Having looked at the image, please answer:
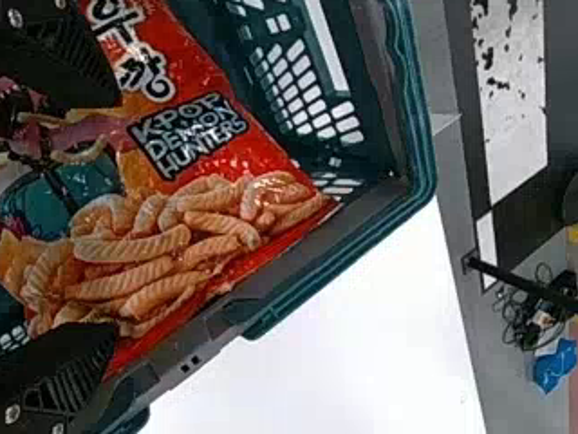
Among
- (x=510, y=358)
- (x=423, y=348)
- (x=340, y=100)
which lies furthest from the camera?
(x=510, y=358)

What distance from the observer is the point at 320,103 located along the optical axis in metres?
0.245

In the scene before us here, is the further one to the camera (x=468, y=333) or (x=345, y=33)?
(x=468, y=333)

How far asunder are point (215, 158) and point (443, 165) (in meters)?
1.529

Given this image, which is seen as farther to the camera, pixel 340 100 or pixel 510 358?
pixel 510 358

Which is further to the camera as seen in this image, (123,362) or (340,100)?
(340,100)

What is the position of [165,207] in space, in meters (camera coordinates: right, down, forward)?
(-0.057, -0.005, 0.178)

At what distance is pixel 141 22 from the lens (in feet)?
0.642

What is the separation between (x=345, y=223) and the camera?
0.204 m

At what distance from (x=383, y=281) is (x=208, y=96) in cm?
31.4

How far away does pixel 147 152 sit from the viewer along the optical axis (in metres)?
0.181

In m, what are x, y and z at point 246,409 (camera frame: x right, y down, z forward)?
(-0.044, 0.199, 0.402)

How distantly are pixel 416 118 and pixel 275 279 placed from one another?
98mm

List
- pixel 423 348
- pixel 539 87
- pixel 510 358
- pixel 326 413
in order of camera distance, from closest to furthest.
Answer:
pixel 326 413
pixel 423 348
pixel 539 87
pixel 510 358

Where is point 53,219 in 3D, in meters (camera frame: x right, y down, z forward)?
(-0.105, 0.001, 0.168)

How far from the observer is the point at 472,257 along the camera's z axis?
5.989 feet

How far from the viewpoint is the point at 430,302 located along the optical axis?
0.497m

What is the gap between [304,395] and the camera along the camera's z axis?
437mm

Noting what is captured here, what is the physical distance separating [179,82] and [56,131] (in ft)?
0.207

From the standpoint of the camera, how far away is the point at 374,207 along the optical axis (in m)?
0.205

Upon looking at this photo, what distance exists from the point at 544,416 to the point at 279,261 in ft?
11.387

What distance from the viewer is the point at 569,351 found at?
249.2cm

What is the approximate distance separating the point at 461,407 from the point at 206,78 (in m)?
0.630
